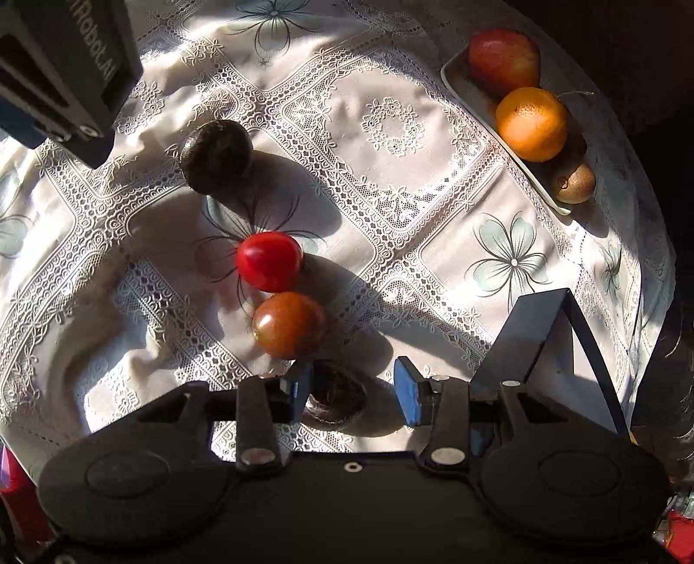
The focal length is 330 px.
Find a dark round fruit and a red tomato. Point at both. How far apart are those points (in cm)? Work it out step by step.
Dark round fruit: at (217, 151), depth ~ 14.6 cm
Red tomato: at (268, 259), depth ~ 15.8 cm
Gap in the image plane ~ 6.2 cm
Depth gap = 15.8 - 14.6 = 1.2 cm
Distance = sqrt(gap in the image plane**2 + depth gap**2) = sqrt(6.2**2 + 1.2**2) = 6.3 cm
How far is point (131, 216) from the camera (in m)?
0.13
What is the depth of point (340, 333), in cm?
18.6
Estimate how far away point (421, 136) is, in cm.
20.5
